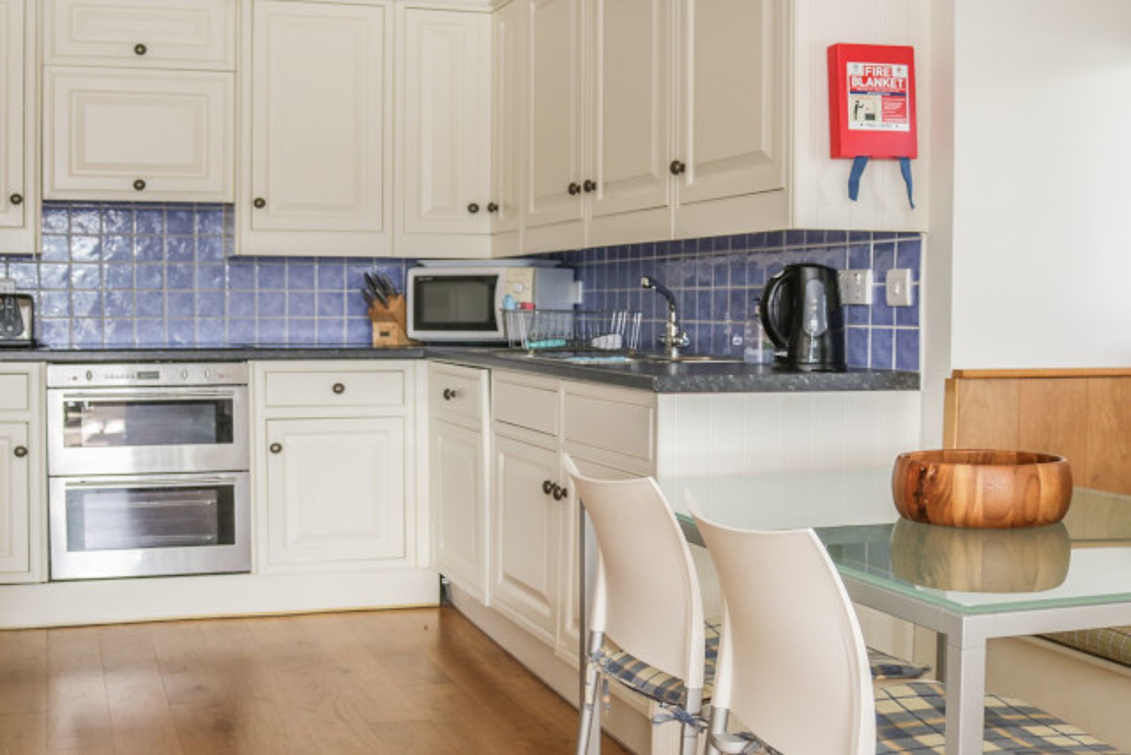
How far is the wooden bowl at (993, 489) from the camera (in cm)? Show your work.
Endpoints: (891, 489), (1073, 489)
True size ≈ 24.7 cm
Apparent size = 1073 - 891 = 182 px
Focal length ≈ 1360 px
Depth = focal length · true size / apparent size = 1360 · 24.7 / 182 = 184.6 cm
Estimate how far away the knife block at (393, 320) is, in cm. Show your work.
Endpoints: (390, 295), (399, 347)
True size ≈ 19.5 cm
Apparent size = √((399 - 390)² + (347 - 295)²) = 53 px
Depth = focal length · true size / apparent size = 1360 · 19.5 / 53 = 500.4 cm
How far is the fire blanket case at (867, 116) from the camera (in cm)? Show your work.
Endpoints: (849, 44), (854, 202)
True size ≈ 32.7 cm
Apparent size = √((854 - 849)² + (202 - 44)²) = 158 px
Depth = focal length · true size / apparent size = 1360 · 32.7 / 158 = 281.5 cm
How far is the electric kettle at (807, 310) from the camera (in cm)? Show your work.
Endpoints: (802, 263), (802, 371)
True size ≈ 24.2 cm
Apparent size = 371 - 263 = 108 px
Depth = focal length · true size / apparent size = 1360 · 24.2 / 108 = 304.7 cm
